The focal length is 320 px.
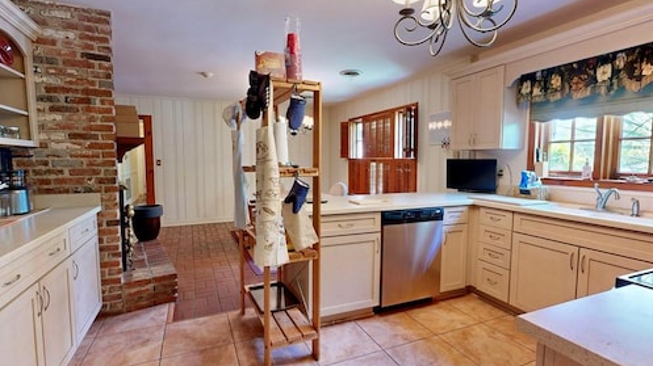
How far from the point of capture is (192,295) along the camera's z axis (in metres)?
2.97

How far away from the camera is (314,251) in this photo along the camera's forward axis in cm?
200

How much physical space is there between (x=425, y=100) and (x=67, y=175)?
3.87m

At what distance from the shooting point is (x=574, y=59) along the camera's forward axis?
2.46 m

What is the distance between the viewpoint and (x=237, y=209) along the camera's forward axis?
7.27ft

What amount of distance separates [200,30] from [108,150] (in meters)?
1.25

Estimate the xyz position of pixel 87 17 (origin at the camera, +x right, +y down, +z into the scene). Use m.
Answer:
(-1.77, -1.23, 2.29)

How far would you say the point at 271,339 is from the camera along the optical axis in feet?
6.42

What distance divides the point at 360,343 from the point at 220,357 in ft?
3.10

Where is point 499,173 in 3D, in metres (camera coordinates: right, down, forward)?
(1.76, -0.09, 3.33)

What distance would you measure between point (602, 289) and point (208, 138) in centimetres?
572

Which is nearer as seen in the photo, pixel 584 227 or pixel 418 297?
pixel 584 227

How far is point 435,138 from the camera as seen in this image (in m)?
4.01

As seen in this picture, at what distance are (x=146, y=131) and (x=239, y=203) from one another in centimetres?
417

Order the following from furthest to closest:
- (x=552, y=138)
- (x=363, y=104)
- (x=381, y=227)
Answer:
(x=363, y=104) > (x=552, y=138) > (x=381, y=227)

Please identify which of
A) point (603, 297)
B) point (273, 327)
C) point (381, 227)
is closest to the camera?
point (603, 297)

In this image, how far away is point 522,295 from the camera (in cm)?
257

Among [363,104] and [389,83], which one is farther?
[363,104]

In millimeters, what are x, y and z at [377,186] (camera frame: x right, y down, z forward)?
(825, 63, 5258)

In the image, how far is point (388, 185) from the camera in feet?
16.4

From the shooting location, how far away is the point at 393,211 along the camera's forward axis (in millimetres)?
2586

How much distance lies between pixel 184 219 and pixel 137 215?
80.5 inches

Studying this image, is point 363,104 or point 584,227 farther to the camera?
point 363,104
